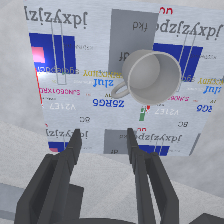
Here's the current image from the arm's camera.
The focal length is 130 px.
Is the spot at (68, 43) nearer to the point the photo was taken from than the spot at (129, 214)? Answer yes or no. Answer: Yes.
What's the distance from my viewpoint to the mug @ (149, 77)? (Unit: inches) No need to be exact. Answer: Roughly 12 in.
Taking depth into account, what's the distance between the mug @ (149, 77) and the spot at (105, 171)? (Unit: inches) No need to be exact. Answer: Roughly 54 in.
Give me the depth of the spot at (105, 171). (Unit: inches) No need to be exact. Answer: Roughly 57 in.
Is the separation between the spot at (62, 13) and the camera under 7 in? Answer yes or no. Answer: No.
